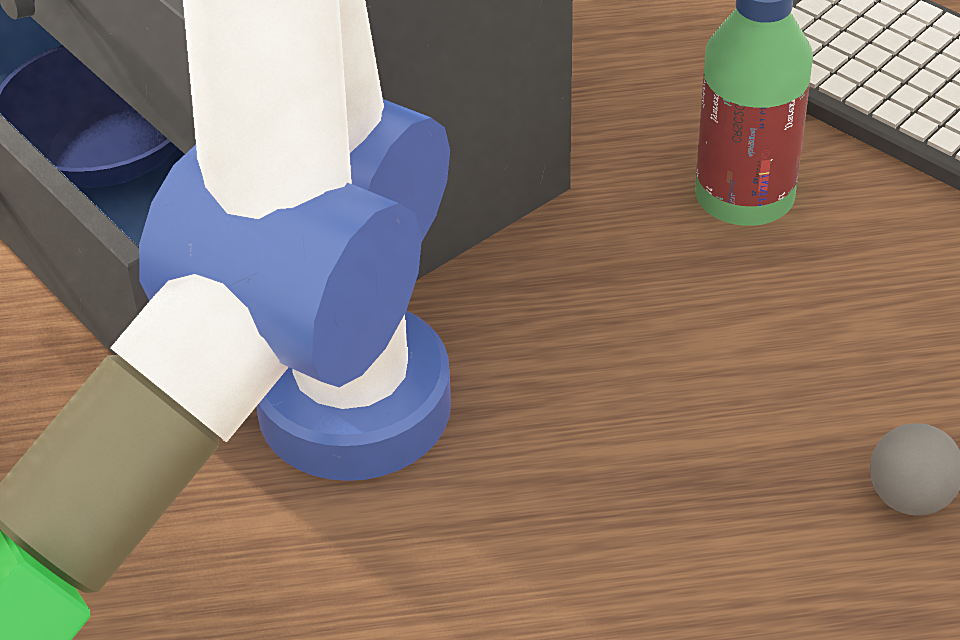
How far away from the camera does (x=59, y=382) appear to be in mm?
1034

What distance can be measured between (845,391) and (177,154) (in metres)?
0.413

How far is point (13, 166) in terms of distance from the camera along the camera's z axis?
1.008 metres

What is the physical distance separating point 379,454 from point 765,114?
28.2 centimetres

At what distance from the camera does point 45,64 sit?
1153mm

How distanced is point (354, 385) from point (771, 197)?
28.1 cm

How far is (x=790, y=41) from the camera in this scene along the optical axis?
3.377 feet

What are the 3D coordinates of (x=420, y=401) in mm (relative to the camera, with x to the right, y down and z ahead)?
(-30, 41, 972)

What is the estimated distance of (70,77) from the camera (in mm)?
1162

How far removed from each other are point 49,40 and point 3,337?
237 mm

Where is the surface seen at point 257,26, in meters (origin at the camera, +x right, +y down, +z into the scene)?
(-0.082, -0.109, 0.718)

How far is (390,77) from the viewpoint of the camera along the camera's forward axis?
970 millimetres

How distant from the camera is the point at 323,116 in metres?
0.738

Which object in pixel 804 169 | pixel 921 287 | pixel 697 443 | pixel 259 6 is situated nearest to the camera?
pixel 259 6

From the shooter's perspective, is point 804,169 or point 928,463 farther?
point 804,169

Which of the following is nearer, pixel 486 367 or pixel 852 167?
pixel 486 367

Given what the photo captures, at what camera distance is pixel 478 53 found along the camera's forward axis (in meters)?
1.005

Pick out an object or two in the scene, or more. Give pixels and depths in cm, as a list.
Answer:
- ball [916, 469]: 92.8 cm
